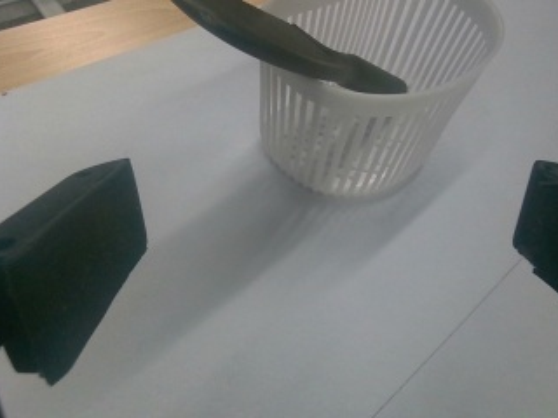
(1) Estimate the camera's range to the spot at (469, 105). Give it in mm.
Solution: Around 299 millimeters.
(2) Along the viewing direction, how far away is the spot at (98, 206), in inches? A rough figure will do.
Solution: Around 3 inches.
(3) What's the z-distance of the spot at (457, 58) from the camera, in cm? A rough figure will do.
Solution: Around 23 centimeters.
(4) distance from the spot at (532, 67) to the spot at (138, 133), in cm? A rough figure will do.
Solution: Around 35 centimeters.
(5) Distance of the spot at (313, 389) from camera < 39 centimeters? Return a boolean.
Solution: True
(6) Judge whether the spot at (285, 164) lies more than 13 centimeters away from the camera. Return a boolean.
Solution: True
